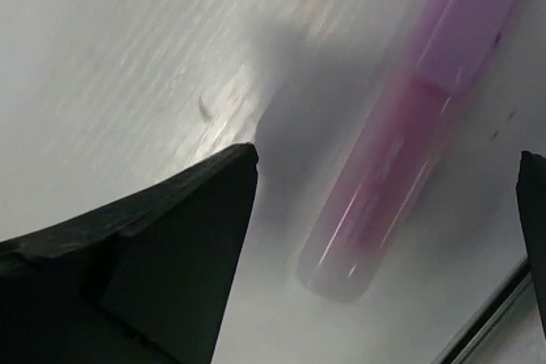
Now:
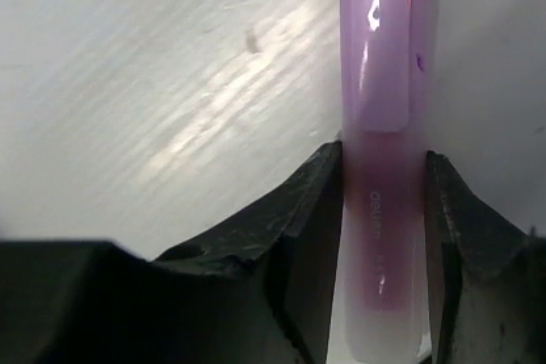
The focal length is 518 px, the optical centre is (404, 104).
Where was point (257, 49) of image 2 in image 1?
[211, 116]
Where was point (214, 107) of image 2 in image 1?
hidden
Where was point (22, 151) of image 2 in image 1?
hidden
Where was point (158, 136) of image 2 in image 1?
hidden
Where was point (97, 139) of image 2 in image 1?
hidden
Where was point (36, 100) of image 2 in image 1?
[21, 205]
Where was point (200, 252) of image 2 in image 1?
on the gripper
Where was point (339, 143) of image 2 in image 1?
on the gripper
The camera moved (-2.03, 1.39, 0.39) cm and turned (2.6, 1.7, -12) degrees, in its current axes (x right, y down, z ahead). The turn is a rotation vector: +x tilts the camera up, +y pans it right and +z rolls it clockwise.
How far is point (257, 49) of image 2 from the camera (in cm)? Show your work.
In image 1: (211, 116)
Lens distortion: small
With the camera's turn undone = (211, 116) rotated by (-2.6, -1.7, 12) degrees = (193, 97)
Disparity in x = 193 - 257 = -64 px
Pixels from centre = 193 - 404 = -211 px
Depth = (focal length · move right - pixels from centre · move ahead) / disparity = (518 · (-2.03) - (-211) · 0.39) / (-64) = (-1051.54 - (-82.29)) / (-64) = -969.25 / (-64) = 15.1 cm
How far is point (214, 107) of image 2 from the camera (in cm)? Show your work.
In image 1: hidden, so can't triangulate
Depth by eye ≈ 15.2 cm
